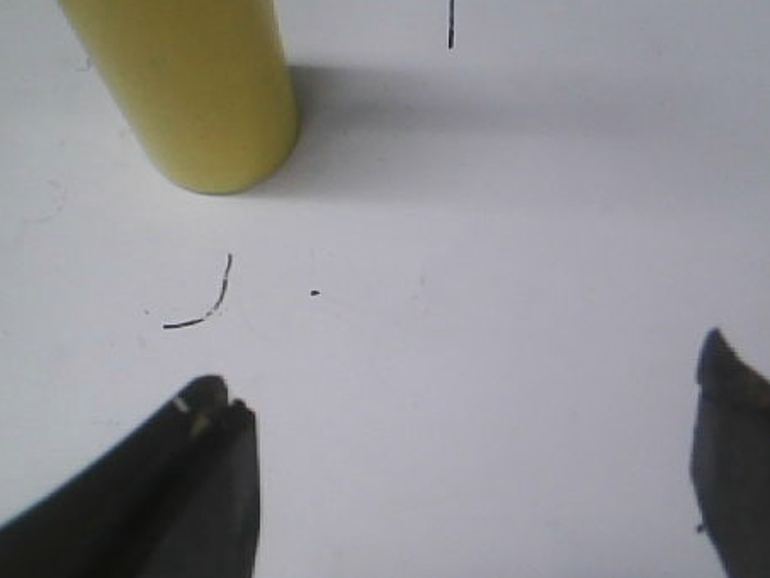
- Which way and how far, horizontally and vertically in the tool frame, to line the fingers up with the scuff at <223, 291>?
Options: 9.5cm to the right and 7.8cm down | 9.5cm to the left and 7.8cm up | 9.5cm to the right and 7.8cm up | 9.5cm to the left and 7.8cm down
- 9.5cm to the left and 7.8cm down
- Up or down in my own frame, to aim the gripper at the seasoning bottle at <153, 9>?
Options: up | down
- up
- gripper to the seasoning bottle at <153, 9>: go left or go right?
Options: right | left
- left
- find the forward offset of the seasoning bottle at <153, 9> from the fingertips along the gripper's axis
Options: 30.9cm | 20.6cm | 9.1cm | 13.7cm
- 13.7cm
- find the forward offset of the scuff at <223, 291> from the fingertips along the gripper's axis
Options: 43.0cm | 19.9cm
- 19.9cm
